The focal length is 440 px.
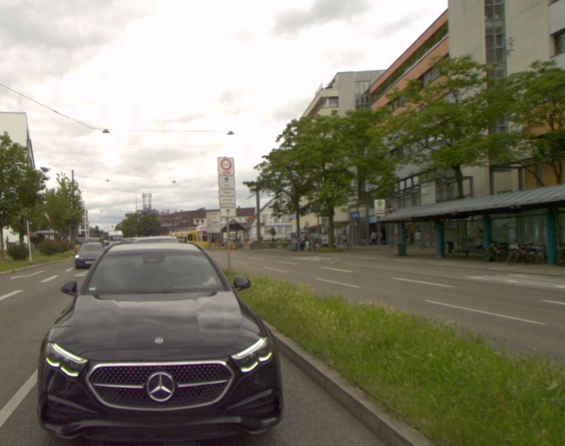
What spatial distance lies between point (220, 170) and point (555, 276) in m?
14.3

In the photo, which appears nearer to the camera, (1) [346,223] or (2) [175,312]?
(2) [175,312]

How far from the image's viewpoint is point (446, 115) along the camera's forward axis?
31430mm

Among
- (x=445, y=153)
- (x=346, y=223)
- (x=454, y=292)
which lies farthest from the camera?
(x=346, y=223)

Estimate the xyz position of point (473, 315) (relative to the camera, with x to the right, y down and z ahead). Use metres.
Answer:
(3.85, 2.05, 11.07)

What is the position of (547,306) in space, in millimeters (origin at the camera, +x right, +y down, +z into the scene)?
(6161, 2116, 13255)

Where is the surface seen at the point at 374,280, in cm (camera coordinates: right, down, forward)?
(315, 224, 1848)

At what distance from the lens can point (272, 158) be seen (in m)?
46.3

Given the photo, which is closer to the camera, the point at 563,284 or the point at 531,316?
the point at 531,316

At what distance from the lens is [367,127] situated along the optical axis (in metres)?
40.4

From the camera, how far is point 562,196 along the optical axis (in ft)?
75.1

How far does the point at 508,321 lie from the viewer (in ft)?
33.7

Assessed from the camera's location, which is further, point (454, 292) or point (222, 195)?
point (454, 292)

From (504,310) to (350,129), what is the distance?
30850mm

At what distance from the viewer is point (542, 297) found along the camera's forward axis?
14.9 metres

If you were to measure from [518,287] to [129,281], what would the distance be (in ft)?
50.5

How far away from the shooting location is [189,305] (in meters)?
4.31

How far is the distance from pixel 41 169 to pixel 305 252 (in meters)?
24.1

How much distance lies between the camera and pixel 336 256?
1407 inches

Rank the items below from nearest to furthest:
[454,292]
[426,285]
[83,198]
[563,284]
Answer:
[454,292], [426,285], [563,284], [83,198]

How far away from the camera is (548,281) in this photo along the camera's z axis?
19537 mm

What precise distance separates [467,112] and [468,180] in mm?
13591

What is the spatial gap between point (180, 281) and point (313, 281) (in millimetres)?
12758
